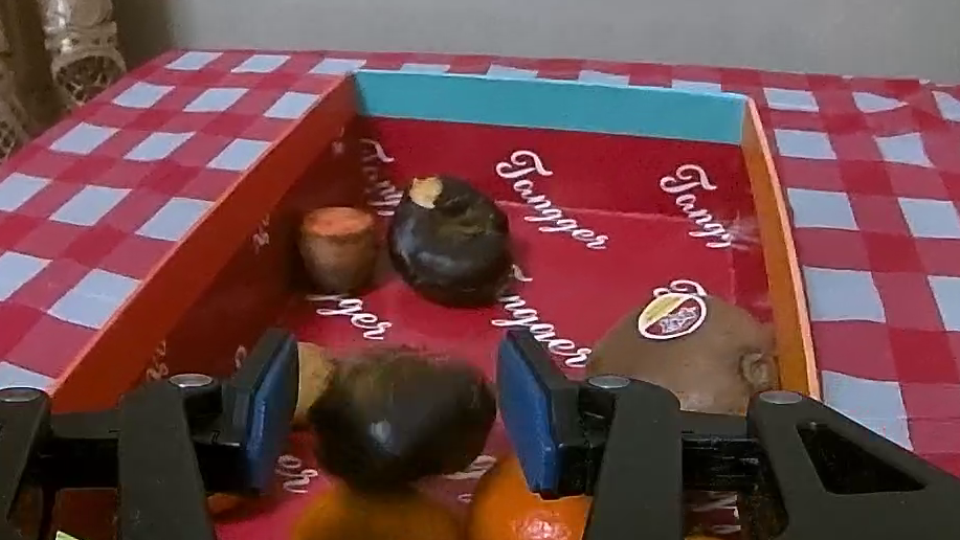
- How wide must the gripper open to fit around the dark fruit located at <449, 232>? A rough figure will do.
- 5 cm
